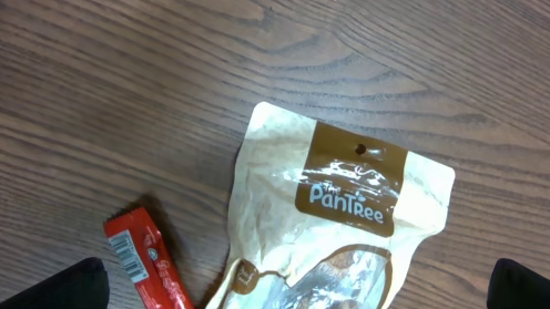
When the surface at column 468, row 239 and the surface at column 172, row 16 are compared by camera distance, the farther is the surface at column 468, row 239.
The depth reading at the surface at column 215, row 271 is 250mm.
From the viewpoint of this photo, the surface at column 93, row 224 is 235mm away.
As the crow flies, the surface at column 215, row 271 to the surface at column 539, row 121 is 277mm.
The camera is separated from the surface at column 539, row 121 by 277mm.
